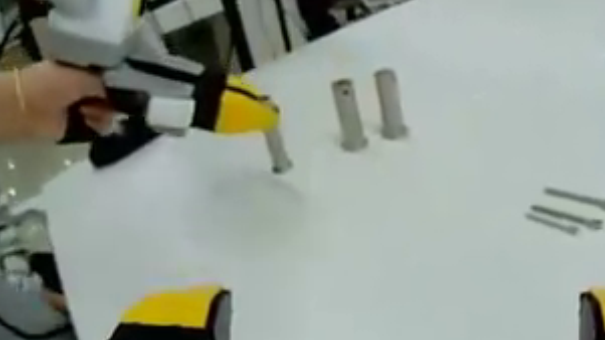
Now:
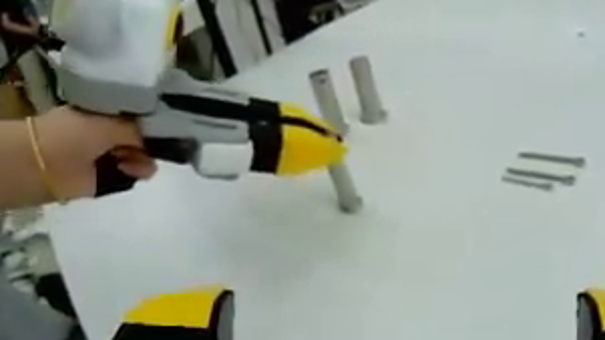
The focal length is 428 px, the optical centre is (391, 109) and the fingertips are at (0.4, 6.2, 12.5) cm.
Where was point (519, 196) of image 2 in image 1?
[543, 236]
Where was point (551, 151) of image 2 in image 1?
[578, 191]
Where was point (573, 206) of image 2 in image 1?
[599, 249]
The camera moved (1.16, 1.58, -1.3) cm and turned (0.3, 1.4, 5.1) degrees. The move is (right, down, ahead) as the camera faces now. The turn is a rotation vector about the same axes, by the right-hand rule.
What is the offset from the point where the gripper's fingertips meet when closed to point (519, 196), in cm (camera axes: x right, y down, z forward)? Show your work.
Match in image 1: (543, 236)
Lens distortion: too large to triangulate
Depth ≈ 27.8 cm
Right of the camera ≈ 8.7 cm
Down from the camera ≈ 5.9 cm
Offset = (right, down, depth) - fingertips = (8.7, 5.9, 27.8) - (0.4, 6.2, 12.5) = (8.3, -0.3, 15.3) cm
Would the fingertips close on that exact spot? no
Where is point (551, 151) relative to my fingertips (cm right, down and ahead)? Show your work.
Match in image 1: (578, 191)
Lens distortion: too large to triangulate
Depth ≈ 31.2 cm
Right of the camera ≈ 12.4 cm
Down from the camera ≈ 3.3 cm
Offset = (right, down, depth) - fingertips = (12.4, 3.3, 31.2) - (0.4, 6.2, 12.5) = (12.0, -2.9, 18.7) cm
Would the fingertips close on that exact spot? no
